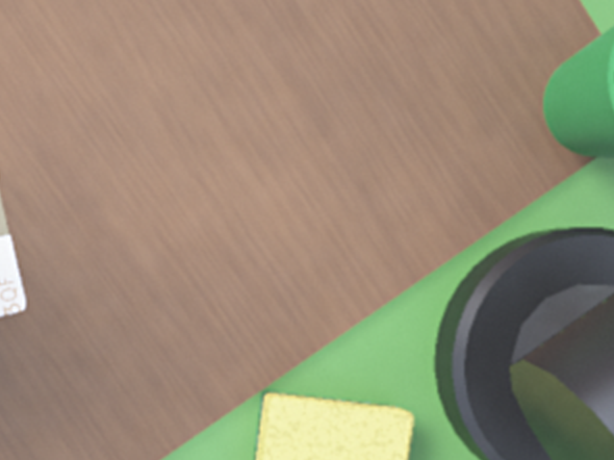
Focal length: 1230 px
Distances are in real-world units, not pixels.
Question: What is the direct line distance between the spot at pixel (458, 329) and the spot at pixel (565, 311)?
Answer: 5 cm

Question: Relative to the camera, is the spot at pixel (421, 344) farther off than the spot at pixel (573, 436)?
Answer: Yes

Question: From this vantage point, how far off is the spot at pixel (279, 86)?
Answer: 58 cm

